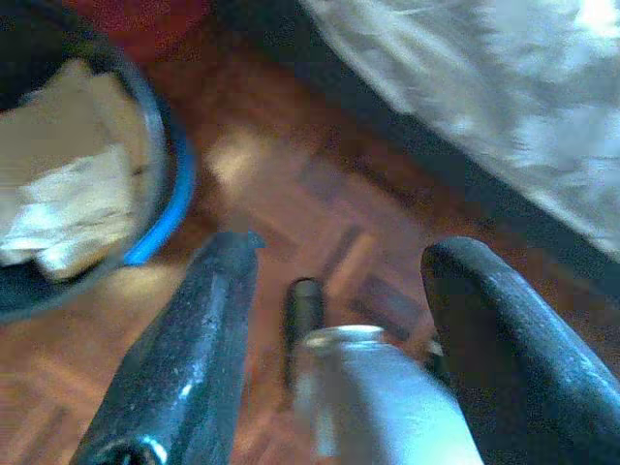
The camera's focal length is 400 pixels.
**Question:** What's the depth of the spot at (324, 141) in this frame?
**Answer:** 0.670 metres

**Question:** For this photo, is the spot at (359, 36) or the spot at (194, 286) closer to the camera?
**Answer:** the spot at (194, 286)

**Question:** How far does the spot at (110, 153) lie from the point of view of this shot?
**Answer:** 0.477 metres

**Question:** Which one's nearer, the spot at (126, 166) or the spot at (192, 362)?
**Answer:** the spot at (192, 362)

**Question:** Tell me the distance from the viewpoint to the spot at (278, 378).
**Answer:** 0.634 metres

